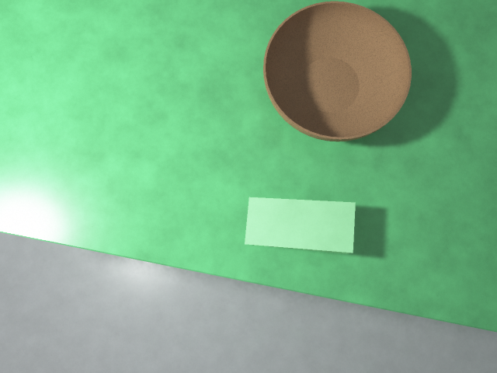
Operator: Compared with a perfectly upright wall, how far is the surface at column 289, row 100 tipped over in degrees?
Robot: 62
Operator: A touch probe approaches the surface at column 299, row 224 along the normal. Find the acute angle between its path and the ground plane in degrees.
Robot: 75
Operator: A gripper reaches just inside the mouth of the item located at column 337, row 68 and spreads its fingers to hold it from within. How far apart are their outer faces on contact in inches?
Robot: 9.3
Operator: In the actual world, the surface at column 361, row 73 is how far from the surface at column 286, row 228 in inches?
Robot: 12.4
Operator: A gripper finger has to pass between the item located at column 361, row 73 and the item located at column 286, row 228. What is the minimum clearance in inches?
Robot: 3.9
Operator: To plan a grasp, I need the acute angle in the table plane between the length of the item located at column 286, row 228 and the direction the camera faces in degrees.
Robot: 85
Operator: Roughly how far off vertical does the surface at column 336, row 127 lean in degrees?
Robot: 61
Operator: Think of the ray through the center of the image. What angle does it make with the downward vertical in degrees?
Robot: 11
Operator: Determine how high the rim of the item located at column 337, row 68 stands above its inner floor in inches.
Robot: 2.6
